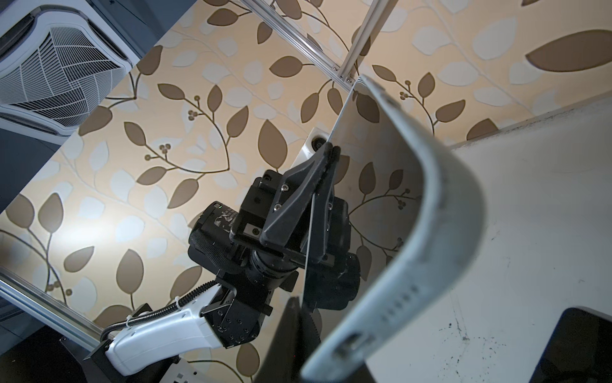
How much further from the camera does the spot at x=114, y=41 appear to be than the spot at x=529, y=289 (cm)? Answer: Roughly 112.1 centimetres
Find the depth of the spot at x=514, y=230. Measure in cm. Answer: Roughly 35.7 centimetres
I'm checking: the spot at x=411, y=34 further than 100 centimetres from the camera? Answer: No
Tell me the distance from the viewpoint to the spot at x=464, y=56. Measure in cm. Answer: Roughly 47.1 centimetres
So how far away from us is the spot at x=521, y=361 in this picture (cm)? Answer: Roughly 26.0 centimetres
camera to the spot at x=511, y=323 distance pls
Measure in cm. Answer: Roughly 29.1 centimetres
